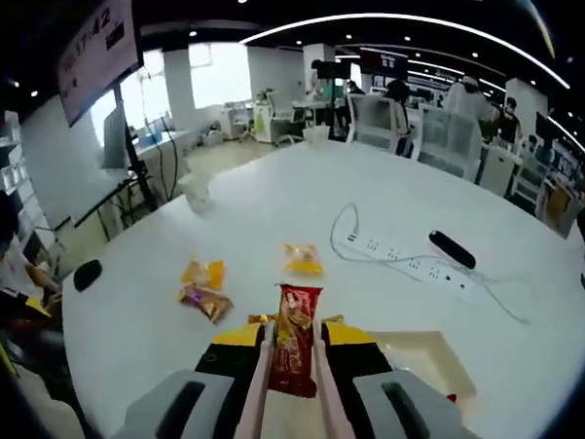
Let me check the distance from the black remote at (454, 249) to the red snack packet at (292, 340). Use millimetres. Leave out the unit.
370

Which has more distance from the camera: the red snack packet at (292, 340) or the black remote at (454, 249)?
black remote

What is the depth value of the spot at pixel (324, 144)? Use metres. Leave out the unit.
0.868

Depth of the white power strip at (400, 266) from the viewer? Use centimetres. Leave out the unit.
31.0

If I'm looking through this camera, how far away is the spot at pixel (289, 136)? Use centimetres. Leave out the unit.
366.5

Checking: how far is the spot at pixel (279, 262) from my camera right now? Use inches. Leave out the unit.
13.3

